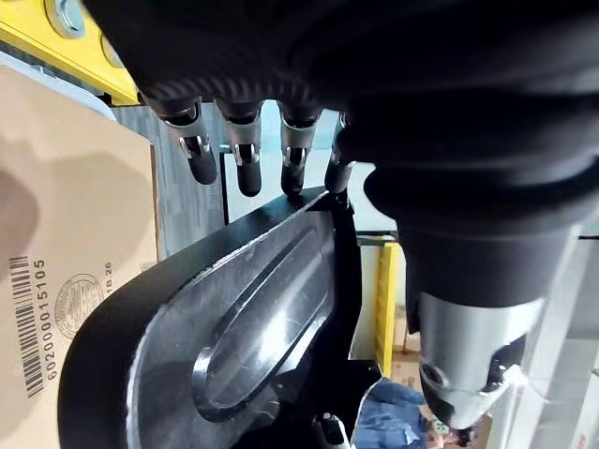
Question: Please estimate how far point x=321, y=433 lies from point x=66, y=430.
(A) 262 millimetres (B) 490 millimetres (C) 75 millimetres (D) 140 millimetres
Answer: D

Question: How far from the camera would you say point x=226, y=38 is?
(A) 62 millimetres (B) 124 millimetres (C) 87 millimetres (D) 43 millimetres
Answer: A

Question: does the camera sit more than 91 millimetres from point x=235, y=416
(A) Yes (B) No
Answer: A

